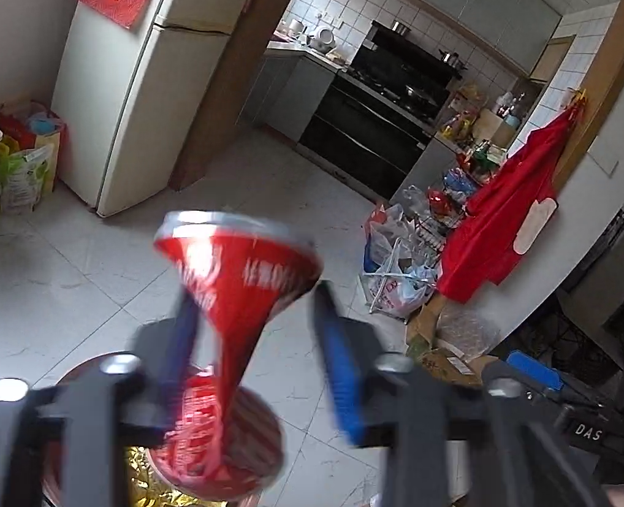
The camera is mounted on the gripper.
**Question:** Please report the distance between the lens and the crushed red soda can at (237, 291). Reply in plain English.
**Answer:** The z-distance from the camera to the crushed red soda can at (237, 291) is 0.10 m.

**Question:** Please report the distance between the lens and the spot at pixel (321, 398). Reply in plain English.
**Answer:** The z-distance from the camera to the spot at pixel (321, 398) is 1.40 m.

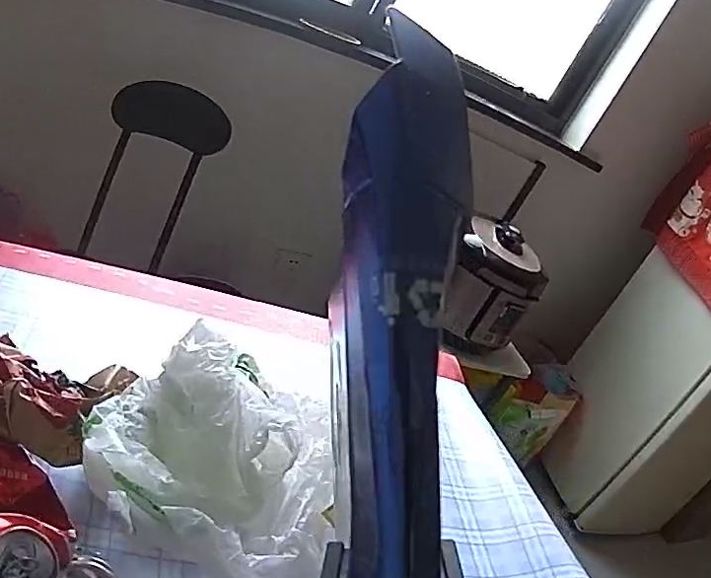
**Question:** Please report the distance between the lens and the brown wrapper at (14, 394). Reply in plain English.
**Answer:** The z-distance from the camera to the brown wrapper at (14, 394) is 0.30 m.

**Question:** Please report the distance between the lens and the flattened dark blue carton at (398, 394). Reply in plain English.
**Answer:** The z-distance from the camera to the flattened dark blue carton at (398, 394) is 0.08 m.

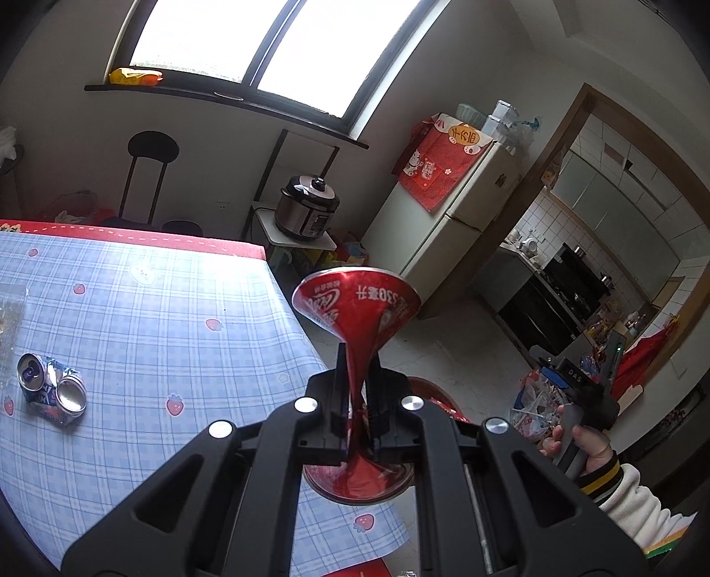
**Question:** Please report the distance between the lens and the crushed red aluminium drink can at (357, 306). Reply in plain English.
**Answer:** The z-distance from the camera to the crushed red aluminium drink can at (357, 306) is 0.09 m.

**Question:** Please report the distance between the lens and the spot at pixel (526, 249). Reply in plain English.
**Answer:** The z-distance from the camera to the spot at pixel (526, 249) is 2.91 m.

